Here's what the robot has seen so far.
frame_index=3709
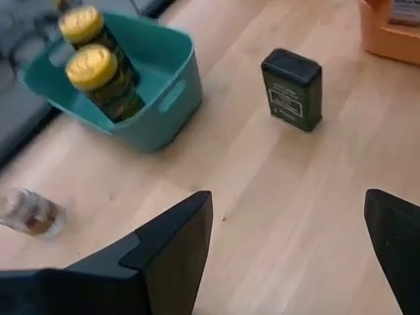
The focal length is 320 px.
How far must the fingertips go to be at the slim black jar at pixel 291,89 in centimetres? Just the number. 22.6
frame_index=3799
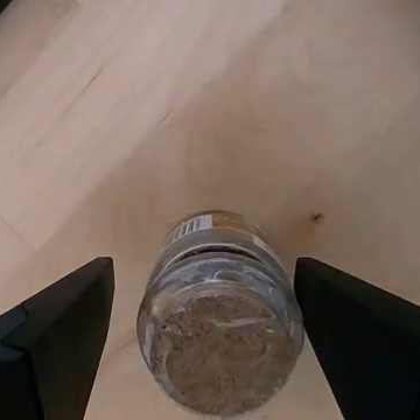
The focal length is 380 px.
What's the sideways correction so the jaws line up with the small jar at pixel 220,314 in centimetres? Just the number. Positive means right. 0.1
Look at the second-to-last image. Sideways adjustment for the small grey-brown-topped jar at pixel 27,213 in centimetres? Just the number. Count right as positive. -24.4
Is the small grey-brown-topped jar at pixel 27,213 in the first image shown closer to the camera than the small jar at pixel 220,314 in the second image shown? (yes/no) no
